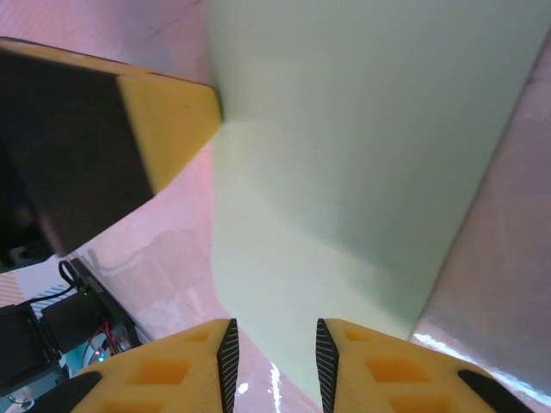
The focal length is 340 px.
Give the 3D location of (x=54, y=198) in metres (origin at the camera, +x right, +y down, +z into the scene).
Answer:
(-0.060, -0.003, 0.093)

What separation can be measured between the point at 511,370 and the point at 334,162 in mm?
68

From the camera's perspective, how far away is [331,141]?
94mm

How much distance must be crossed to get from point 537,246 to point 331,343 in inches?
1.83

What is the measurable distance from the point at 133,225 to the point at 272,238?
15.6cm

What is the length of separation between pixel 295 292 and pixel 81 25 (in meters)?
0.186

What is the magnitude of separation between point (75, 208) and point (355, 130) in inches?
3.19

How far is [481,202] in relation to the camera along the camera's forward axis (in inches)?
2.84

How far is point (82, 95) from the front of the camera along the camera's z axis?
0.085m

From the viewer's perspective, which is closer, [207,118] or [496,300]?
[496,300]

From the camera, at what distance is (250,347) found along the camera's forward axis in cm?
18.0

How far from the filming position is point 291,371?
6.25 inches

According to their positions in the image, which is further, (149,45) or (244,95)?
(149,45)

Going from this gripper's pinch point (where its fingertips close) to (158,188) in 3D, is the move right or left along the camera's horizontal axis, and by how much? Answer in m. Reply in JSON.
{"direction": "left", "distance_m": 0.037}

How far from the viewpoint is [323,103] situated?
0.302ft

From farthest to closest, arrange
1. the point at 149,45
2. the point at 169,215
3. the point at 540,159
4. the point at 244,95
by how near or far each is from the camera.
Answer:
the point at 169,215, the point at 149,45, the point at 244,95, the point at 540,159

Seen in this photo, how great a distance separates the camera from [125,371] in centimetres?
6.3

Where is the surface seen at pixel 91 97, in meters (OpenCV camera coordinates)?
(-0.046, -0.028, 0.086)

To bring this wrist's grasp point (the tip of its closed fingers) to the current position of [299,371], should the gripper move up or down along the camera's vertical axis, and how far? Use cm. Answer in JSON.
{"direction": "down", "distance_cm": 3.9}

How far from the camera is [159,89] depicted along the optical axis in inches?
3.81

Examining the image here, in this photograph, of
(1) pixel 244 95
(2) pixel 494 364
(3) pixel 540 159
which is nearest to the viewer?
(3) pixel 540 159

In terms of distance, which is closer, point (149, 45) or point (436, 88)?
point (436, 88)

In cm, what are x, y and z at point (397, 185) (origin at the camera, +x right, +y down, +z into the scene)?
(3.2, -0.6, 8.5)

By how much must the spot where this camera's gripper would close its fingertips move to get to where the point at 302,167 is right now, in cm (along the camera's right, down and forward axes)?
(0.8, -4.8, 1.3)

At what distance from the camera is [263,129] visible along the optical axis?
113mm

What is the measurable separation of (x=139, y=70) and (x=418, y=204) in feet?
0.309

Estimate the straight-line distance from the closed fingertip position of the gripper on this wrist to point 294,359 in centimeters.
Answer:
6.9
